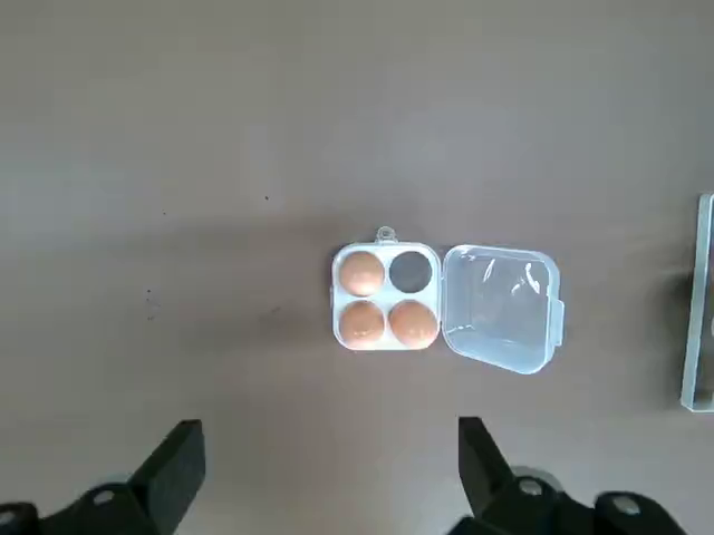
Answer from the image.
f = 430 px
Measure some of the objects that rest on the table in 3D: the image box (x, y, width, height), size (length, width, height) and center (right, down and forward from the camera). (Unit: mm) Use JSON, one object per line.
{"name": "clear plastic tray", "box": [332, 227, 233, 146], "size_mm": [181, 104, 111], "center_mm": [68, 27, 384]}
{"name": "clear plastic egg carton", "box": [331, 227, 110, 123], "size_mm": [110, 100, 42], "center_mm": [28, 19, 417]}

